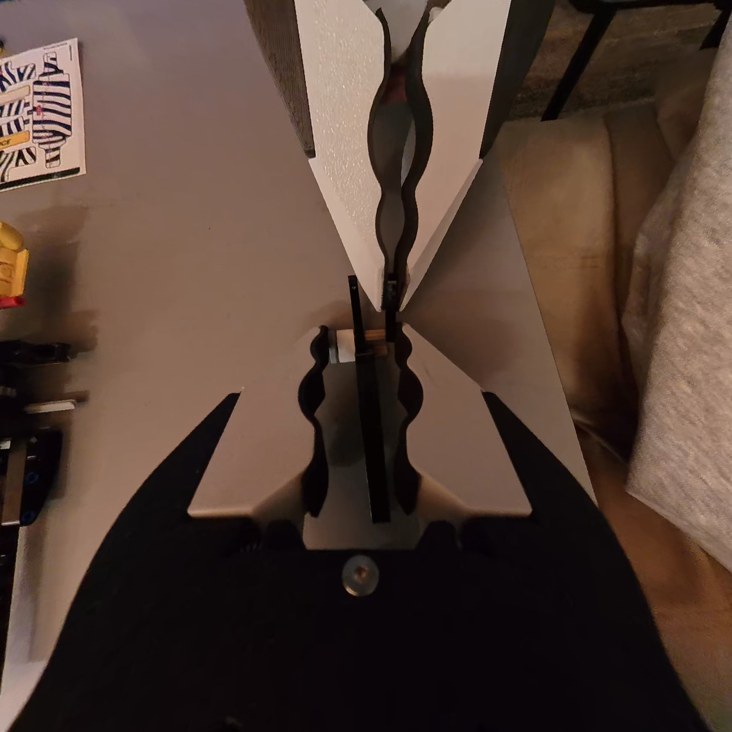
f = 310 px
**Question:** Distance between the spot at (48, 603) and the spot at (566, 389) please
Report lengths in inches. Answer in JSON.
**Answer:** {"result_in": 11.7}

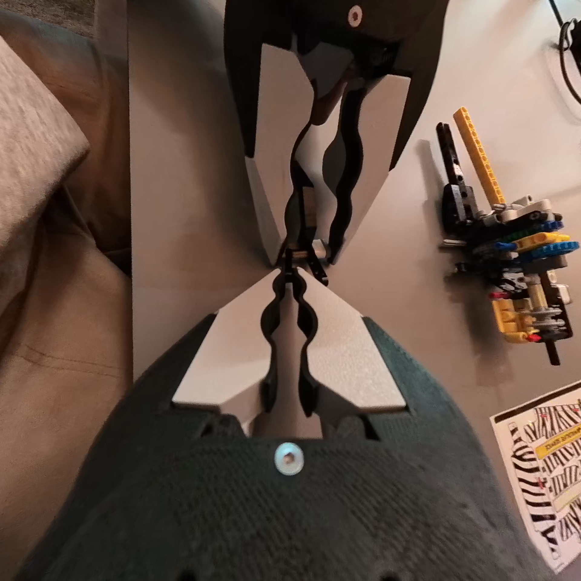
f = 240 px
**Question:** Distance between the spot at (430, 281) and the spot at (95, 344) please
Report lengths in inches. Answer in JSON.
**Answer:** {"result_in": 9.9}

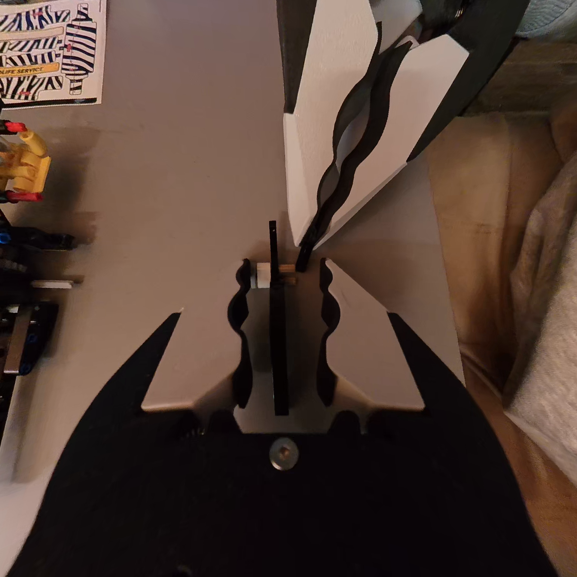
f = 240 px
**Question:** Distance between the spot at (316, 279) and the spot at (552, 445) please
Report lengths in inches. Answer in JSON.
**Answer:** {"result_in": 5.9}

